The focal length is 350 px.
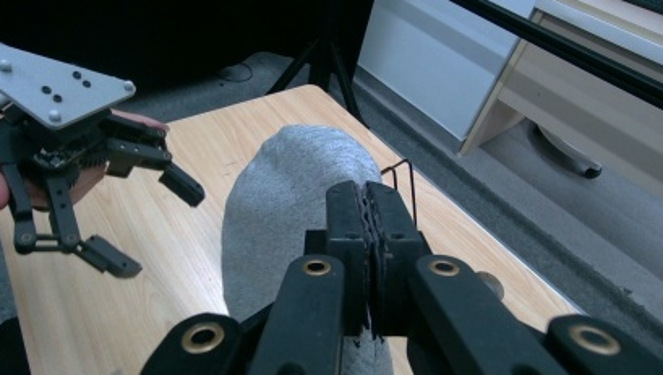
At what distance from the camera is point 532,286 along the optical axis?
523 mm

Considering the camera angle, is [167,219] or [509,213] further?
[509,213]

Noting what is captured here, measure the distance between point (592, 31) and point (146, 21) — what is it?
1.591m

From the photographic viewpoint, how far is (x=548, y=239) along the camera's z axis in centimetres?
138.3

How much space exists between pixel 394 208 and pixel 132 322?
0.426m

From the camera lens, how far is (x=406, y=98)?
179.5 centimetres

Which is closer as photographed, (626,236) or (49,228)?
(49,228)

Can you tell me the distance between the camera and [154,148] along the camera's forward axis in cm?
28.8

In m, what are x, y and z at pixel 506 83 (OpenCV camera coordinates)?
(0.697, -0.413, 1.398)

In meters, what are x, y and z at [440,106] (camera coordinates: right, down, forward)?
(0.509, -0.380, 1.651)

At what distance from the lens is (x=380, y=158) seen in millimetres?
666

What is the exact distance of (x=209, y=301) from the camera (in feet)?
1.429

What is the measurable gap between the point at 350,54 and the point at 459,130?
0.704 m

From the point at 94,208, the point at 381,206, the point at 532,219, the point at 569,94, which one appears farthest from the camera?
the point at 532,219

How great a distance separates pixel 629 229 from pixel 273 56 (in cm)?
193.0

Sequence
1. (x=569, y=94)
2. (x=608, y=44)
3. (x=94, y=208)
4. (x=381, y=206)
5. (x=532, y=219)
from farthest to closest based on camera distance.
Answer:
(x=532, y=219)
(x=569, y=94)
(x=608, y=44)
(x=94, y=208)
(x=381, y=206)

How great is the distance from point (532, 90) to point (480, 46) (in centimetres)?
26.3

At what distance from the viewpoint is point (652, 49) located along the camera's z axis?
985 millimetres

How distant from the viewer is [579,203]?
5.086 feet

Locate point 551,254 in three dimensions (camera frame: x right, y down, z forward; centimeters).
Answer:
(83.9, 25.3, 133.5)

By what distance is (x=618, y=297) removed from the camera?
1245 millimetres

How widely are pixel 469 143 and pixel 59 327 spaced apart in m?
1.588

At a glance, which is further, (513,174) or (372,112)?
(372,112)
